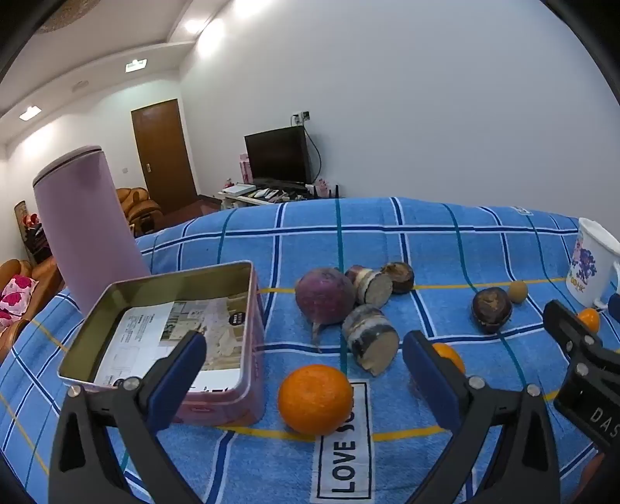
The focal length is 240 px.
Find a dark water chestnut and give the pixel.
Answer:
(399,277)

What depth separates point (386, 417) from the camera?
0.131m

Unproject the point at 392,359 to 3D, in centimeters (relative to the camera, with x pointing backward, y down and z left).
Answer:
(-16.8, 7.4, -7.0)

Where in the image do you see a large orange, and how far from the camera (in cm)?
[316, 399], 11.9 cm

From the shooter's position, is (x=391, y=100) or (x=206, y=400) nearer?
(x=206, y=400)

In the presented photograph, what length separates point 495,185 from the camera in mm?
841

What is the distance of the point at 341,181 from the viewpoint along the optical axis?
1606mm

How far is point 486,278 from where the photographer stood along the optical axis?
232mm

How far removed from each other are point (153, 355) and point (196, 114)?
12.948ft

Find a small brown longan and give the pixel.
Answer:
(518, 291)

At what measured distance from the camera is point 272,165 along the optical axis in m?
1.870

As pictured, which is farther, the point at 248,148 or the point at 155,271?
the point at 248,148

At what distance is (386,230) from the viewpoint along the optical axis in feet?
0.926

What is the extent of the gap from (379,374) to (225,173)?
3239 millimetres

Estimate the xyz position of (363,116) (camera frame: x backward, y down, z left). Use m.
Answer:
(-1.231, -0.921, -0.368)

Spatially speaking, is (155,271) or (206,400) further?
(155,271)

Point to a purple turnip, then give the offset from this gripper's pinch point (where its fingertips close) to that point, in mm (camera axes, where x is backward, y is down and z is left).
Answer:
(323, 296), offset (-62, -9, -16)

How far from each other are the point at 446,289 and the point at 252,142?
83.46 inches

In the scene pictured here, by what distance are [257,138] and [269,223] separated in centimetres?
189.7

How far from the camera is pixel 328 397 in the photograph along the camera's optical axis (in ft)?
0.393

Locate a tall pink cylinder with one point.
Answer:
[85,229]

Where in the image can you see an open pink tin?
[116,294]

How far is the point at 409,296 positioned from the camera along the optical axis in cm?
23.2
